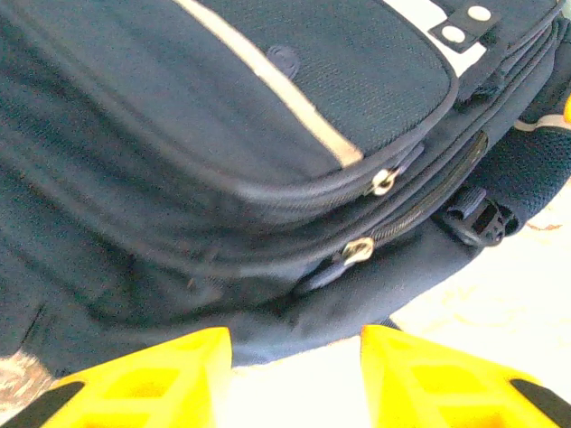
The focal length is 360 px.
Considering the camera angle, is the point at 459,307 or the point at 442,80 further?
the point at 459,307

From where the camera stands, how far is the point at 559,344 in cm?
26.0

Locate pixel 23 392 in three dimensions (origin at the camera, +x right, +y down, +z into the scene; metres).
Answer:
(-0.129, 0.088, 0.172)

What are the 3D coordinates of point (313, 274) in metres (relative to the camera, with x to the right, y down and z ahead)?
(0.011, 0.025, 0.143)

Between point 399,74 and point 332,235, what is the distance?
78 millimetres

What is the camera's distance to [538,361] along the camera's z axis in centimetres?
25.2

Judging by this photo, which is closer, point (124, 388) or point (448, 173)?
point (124, 388)

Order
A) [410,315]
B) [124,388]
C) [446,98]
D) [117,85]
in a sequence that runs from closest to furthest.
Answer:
[124,388]
[117,85]
[446,98]
[410,315]

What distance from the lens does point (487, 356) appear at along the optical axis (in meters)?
0.242

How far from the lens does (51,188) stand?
0.113 meters

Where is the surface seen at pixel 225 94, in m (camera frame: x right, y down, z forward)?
(-0.021, -0.041, 0.122)

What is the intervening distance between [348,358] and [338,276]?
90 mm

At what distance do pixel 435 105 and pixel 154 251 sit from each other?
127 millimetres

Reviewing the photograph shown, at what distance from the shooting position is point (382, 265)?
0.540 ft

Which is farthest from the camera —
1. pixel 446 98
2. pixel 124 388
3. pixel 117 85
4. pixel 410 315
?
pixel 410 315

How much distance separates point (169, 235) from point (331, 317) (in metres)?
0.074

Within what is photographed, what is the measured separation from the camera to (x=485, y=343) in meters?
0.245

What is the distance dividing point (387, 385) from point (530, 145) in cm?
21.5

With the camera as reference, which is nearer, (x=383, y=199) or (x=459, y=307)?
(x=383, y=199)

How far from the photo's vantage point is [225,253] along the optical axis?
12.0cm

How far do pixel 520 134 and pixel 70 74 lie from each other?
251 mm

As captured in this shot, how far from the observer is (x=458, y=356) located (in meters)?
0.071

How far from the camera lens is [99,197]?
0.114 metres
